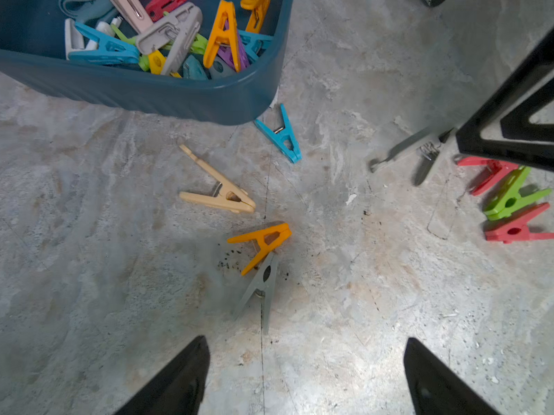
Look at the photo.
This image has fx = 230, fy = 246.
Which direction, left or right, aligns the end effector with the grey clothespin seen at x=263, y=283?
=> left
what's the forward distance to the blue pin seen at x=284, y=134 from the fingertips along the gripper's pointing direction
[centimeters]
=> 13.8 cm
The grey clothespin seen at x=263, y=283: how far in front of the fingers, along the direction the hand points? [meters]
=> 0.069 m
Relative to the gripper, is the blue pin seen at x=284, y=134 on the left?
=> yes
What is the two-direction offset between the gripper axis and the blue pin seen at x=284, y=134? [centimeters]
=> left by 1.8 cm; up by 5.3 cm
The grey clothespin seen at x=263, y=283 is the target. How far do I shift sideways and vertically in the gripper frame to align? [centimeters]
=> left by 3.2 cm; down by 3.4 cm
